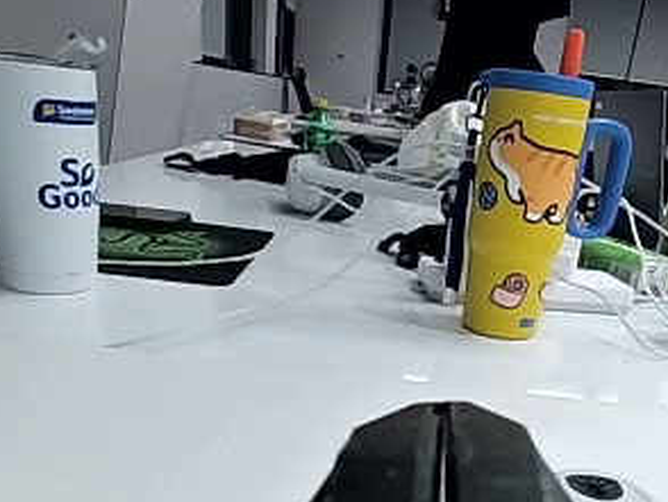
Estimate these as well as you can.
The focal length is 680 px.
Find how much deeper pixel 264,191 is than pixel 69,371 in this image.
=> 33.1 in
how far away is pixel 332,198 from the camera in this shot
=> 40.9 in
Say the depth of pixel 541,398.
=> 17.4 in
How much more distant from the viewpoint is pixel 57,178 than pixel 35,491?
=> 10.4 in
